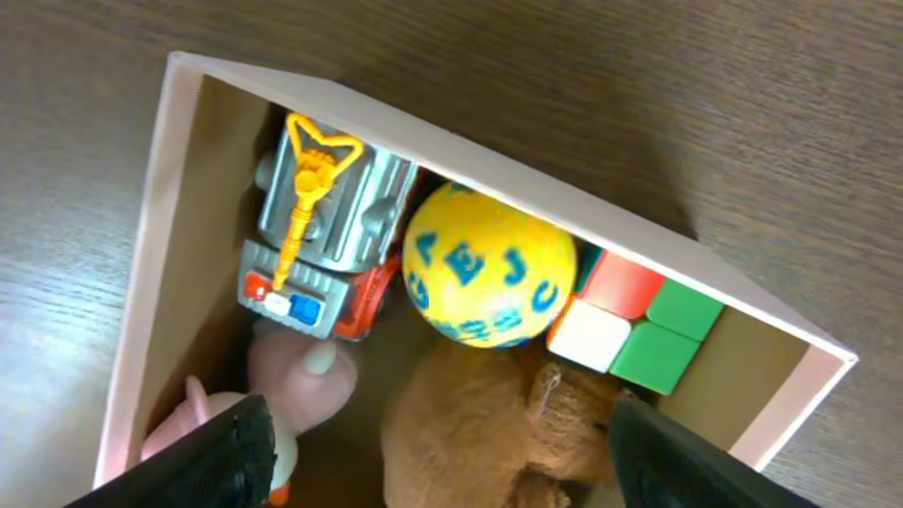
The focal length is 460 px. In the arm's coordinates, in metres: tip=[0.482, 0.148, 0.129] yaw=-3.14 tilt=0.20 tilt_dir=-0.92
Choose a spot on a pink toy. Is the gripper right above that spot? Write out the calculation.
Pink toy: at (289, 388)
Where the gripper would land: (470, 306)
Error right in the picture ≈ -0.078 m
Error up in the picture ≈ -0.051 m
Picture right, in the arm's axes = (cos(yaw), sin(yaw)) = (cos(-3.14), sin(-3.14)) = (-1.000, -0.002)
Picture up, in the arm's axes = (-sin(yaw), cos(yaw)) = (0.002, -1.000)
Move = error right × picture right + error up × picture up = -0.078 × (-1.000, -0.002) + (-0.051) × (0.002, -1.000) = (0.078, 0.051) m
New position = tip + move = (0.482, 0.148) + (0.078, 0.051) = (0.560, 0.199) m
Length of the move = √(0.078² + 0.051²) = 0.093 m
Lined up (within 0.02 m)? 0.093 ≥ 0.02, so no
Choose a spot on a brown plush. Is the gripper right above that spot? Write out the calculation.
Brown plush: at (480, 425)
Where the gripper would land: (470, 306)
Error right in the picture ≈ 0.005 m
Error up in the picture ≈ -0.050 m
Picture right, in the arm's axes = (cos(yaw), sin(yaw)) = (cos(-3.14), sin(-3.14)) = (-1.000, -0.002)
Picture up, in the arm's axes = (-sin(yaw), cos(yaw)) = (0.002, -1.000)
Move = error right × picture right + error up × picture up = 0.005 × (-1.000, -0.002) + (-0.050) × (0.002, -1.000) = (-0.005, 0.050) m
New position = tip + move = (0.482, 0.148) + (-0.005, 0.050) = (0.477, 0.198) m
Length of the move = √((-0.005)² + 0.050²) = 0.050 m
Lined up (within 0.02 m)? 0.050 ≥ 0.02, so no
